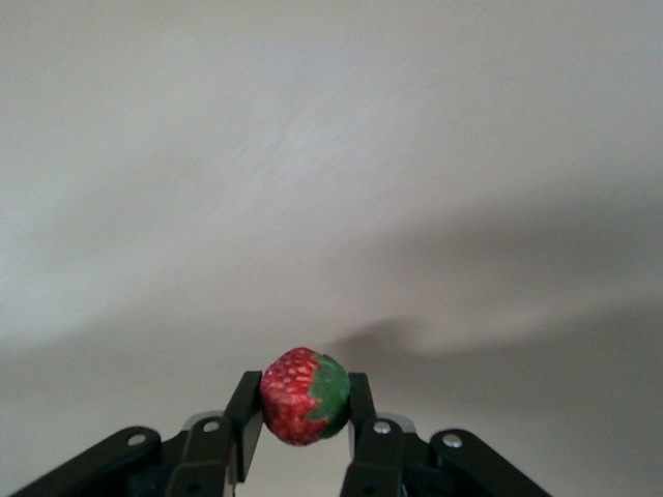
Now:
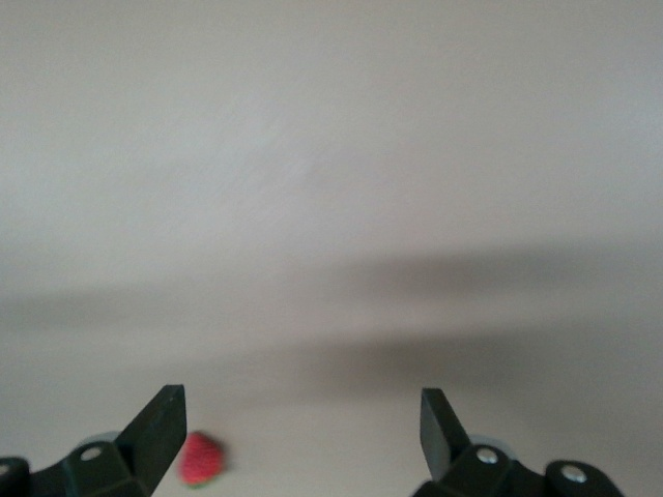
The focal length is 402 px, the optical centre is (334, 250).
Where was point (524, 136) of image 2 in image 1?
out of view
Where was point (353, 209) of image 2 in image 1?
[229, 83]
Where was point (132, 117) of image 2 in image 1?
out of view
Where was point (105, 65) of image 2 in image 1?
out of view
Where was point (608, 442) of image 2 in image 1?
out of view
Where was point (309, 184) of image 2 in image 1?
[166, 64]
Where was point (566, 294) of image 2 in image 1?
[568, 131]
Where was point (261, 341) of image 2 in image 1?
[158, 292]
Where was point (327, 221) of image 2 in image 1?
[200, 108]
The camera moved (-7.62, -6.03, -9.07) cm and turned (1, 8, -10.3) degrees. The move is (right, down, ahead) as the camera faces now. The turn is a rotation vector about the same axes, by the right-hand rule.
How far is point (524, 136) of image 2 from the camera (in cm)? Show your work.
Match in image 1: out of view, so can't triangulate
Depth by eye ~ 26.2 cm
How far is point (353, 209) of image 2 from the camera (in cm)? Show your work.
Match in image 1: (229, 83)
Lens distortion: small
With the camera's turn undone = (229, 83) rotated by (-1, -8, 10.3) degrees = (201, 63)
Disparity in x = 201 - 353 = -152 px
Pixels from centre = 201 - 334 = -133 px
Depth = (focal length * move right - pixels from centre * move ahead) / disparity = (402 * (-7.62) - (-133) * (-9.07)) / (-152) = (-3063.24 - 1206.31) / (-152) = -4269.55 / (-152) = 28.1 cm
